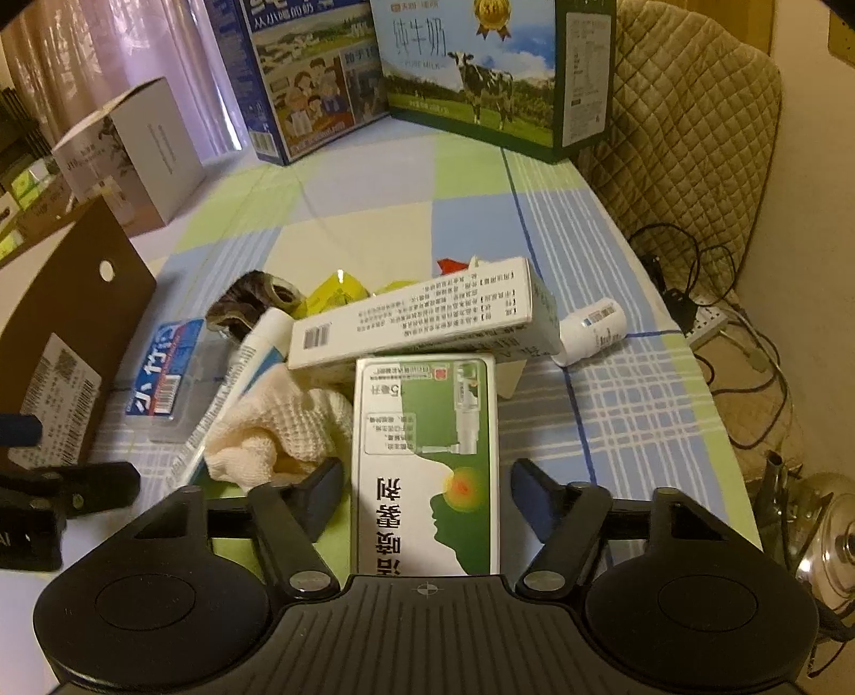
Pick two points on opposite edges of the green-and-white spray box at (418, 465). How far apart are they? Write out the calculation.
Real size ≈ 5.5 cm
Endpoints: (352, 466), (498, 464)
Size in the image = √((498 - 352)² + (466 - 464)²) = 146 px
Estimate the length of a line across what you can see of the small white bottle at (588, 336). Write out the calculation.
Real size ≈ 2.8 cm
Endpoints: (576, 309), (596, 354)
Size in the image = √((596 - 576)² + (354 - 309)²) = 49 px
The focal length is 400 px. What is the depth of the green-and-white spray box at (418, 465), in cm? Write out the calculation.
Distance from the camera = focal length × real size / size in the image = 400 × 5.5 / 146 = 15.1 cm
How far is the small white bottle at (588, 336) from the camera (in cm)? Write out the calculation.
Distance from the camera = focal length × real size / size in the image = 400 × 2.8 / 49 = 22.9 cm
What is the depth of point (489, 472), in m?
0.14
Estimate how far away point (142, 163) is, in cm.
34.2
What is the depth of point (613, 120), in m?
0.44
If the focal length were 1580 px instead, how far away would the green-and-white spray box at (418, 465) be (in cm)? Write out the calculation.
Distance from the camera = focal length × real size / size in the image = 1580 × 5.5 / 146 = 59.5 cm
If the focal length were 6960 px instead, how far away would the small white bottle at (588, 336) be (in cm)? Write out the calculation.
Distance from the camera = focal length × real size / size in the image = 6960 × 2.8 / 49 = 397.7 cm
